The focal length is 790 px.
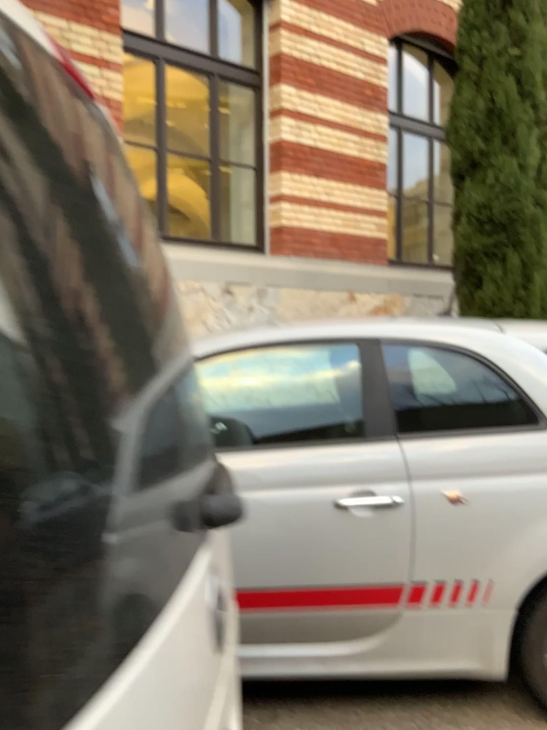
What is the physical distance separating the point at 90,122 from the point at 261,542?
6.77 feet

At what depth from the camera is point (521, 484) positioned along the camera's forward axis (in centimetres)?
275

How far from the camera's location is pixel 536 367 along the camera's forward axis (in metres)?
2.90

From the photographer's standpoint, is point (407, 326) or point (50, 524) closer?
point (50, 524)

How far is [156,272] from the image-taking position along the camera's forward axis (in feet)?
3.25

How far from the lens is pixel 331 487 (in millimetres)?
2752

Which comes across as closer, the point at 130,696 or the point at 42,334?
the point at 42,334

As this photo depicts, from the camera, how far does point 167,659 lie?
763mm

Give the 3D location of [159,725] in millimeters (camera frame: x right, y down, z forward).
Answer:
(-105, 334, 720)

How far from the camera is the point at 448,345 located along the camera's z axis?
2.95 meters

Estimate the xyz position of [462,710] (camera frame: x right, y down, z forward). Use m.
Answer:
(0.68, 1.24, 2.83)

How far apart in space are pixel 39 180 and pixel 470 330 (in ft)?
8.39

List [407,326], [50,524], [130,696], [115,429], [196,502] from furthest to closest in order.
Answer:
1. [407,326]
2. [196,502]
3. [115,429]
4. [130,696]
5. [50,524]

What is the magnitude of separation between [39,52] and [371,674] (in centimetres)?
254

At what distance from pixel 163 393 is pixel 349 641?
7.03ft

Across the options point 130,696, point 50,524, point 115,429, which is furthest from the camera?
point 115,429

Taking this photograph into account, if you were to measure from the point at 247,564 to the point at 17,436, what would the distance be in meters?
2.35

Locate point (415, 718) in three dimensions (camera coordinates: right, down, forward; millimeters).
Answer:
(501, 1247, 2772)

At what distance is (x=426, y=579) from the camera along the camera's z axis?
2749 mm

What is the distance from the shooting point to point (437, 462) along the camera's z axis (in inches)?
109

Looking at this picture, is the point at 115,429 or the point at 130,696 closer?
the point at 130,696

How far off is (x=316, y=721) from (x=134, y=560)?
7.56 feet

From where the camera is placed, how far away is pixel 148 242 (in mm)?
1036
